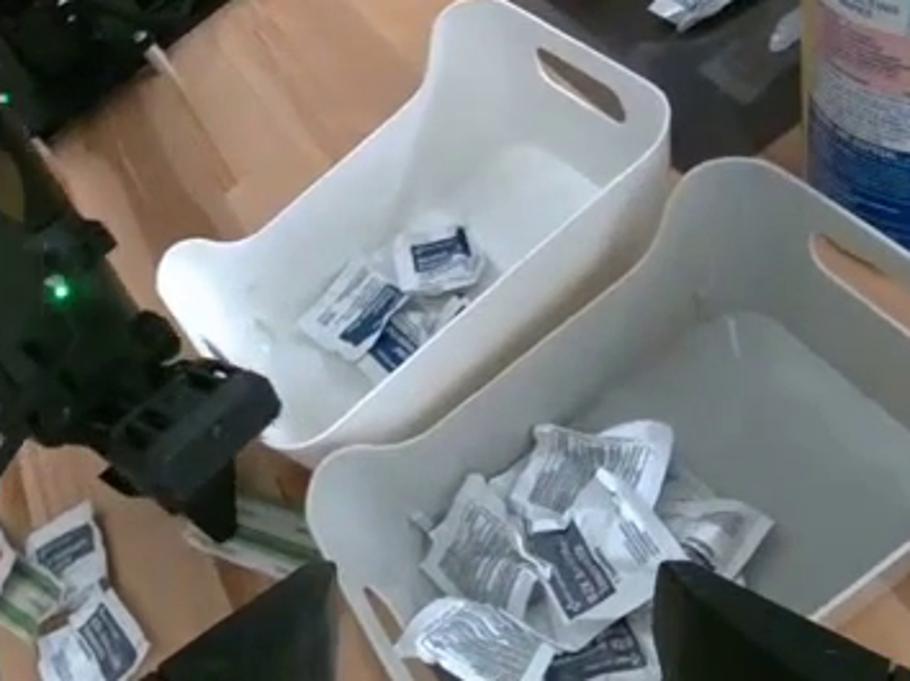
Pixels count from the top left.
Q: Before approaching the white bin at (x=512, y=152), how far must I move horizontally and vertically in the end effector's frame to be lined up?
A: Right 28 mm / up 49 mm.
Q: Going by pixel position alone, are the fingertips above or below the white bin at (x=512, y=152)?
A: Below.
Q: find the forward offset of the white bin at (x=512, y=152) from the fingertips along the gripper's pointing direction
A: 326 mm.
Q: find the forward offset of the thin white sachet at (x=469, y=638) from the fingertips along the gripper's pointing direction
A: 145 mm.
